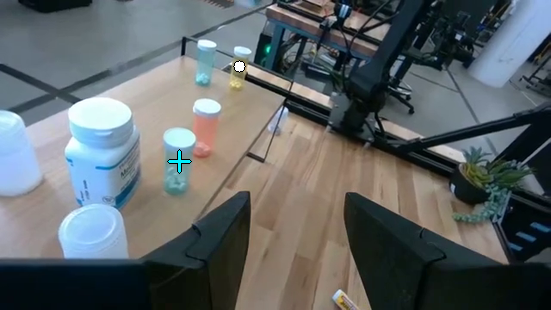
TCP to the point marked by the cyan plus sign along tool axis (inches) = 5.0
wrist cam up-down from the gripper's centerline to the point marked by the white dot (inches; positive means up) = 1.6
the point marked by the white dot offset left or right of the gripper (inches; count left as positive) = 2.7
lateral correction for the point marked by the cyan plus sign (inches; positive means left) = 3.7
